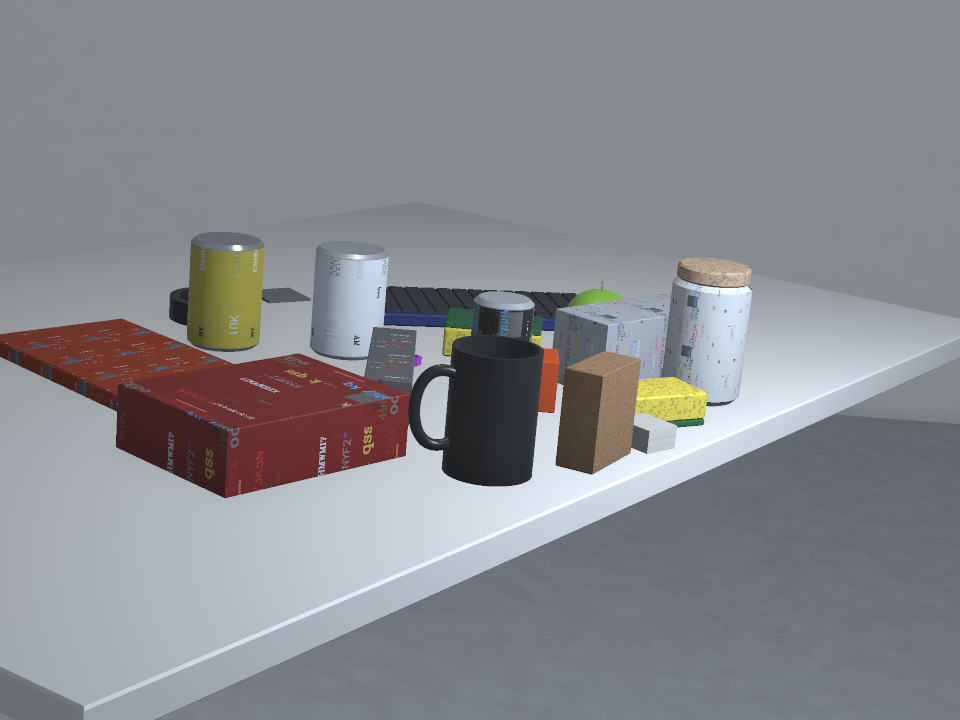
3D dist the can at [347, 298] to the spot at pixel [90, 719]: 0.80m.
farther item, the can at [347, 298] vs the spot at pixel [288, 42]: The spot at pixel [288, 42].
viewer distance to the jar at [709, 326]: 1.73m.
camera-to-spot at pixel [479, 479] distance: 1.47m.
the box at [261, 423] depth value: 1.40m.
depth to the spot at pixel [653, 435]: 1.59m.
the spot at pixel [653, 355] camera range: 1.79m.
